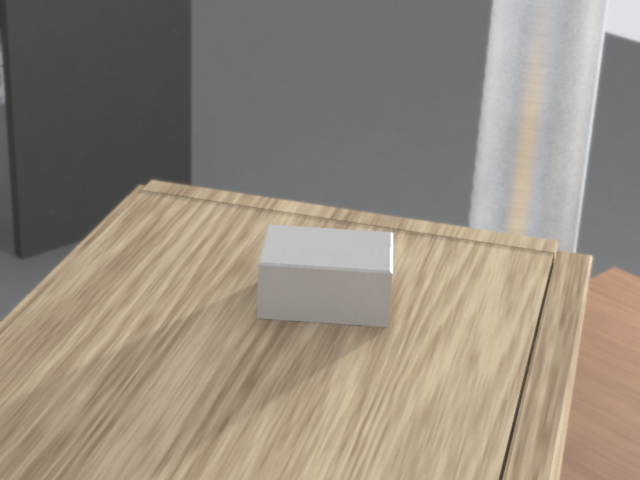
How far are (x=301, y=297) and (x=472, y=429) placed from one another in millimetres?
82

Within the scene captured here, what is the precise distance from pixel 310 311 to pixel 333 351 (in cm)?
2.0

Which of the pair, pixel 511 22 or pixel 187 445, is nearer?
pixel 187 445

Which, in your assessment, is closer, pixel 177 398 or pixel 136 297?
pixel 177 398

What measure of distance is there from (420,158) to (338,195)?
0.434 meters

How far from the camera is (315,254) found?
45.3cm

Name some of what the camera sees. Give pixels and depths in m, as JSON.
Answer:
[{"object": "block", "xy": [325, 276], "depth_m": 0.446}]

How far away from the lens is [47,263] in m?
3.586

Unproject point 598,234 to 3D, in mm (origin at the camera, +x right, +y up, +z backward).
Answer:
(831, 16, -3909)

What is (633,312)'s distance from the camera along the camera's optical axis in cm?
155.1

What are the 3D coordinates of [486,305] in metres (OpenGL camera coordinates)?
(0.060, -0.024, -0.472)

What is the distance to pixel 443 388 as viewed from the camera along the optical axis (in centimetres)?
42.1

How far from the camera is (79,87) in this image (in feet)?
11.569

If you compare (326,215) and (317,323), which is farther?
(326,215)

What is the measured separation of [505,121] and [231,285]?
36.8cm

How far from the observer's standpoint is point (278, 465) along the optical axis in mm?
379

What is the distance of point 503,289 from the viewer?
1.588 ft

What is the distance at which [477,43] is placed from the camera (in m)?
5.585
